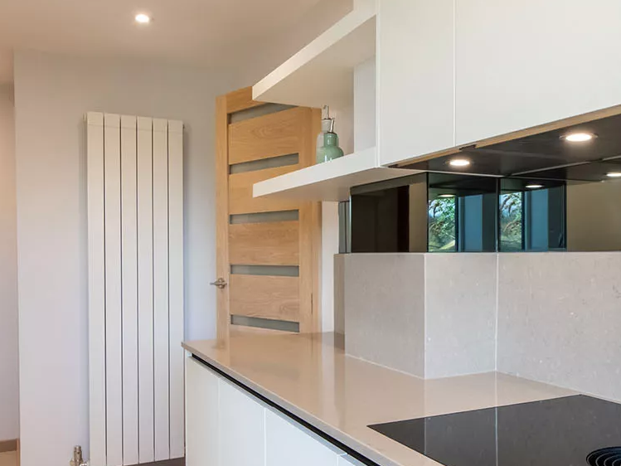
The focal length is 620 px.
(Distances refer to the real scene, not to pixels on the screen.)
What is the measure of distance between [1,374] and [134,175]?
69.2 inches

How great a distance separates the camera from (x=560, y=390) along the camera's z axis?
148 centimetres

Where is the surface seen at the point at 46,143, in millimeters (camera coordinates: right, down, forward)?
(-1482, -508, 4025)

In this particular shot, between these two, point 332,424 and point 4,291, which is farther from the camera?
point 4,291

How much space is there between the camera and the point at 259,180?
3.50m

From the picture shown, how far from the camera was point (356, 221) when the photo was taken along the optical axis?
7.61 ft

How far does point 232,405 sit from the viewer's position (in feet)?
6.14

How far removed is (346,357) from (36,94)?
9.15 feet

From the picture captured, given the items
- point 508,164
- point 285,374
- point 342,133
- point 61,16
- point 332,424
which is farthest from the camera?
point 61,16

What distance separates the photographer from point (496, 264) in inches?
70.8

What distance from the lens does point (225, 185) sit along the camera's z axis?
145 inches

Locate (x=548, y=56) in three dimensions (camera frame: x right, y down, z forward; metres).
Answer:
(0.41, -0.30, 1.01)

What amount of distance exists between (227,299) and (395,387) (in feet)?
7.15

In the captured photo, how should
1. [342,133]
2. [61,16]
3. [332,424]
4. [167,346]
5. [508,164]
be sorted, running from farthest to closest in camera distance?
[167,346]
[61,16]
[342,133]
[508,164]
[332,424]

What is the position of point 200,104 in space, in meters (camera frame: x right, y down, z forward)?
(-0.66, -0.83, 4.33)

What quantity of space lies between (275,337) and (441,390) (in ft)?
4.09

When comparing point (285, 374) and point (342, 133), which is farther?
point (342, 133)

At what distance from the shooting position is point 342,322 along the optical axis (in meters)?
2.90

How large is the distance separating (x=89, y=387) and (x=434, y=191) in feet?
9.35

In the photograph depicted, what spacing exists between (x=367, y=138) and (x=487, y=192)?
48 cm

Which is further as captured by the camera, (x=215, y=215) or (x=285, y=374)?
(x=215, y=215)

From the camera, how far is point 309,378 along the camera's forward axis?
1762 mm

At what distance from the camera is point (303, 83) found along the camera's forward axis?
239 cm
